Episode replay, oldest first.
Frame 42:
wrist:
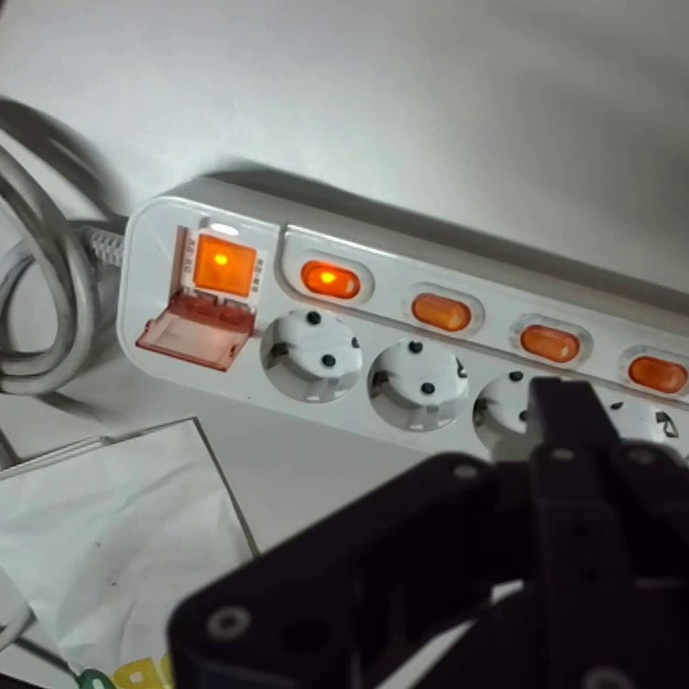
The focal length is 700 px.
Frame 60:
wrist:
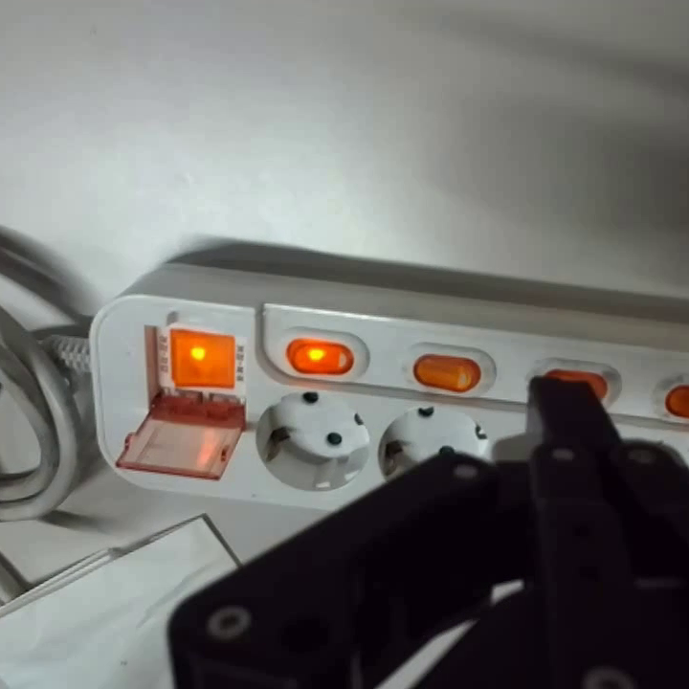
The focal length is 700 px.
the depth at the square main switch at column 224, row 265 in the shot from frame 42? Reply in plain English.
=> Roughly 259 mm.
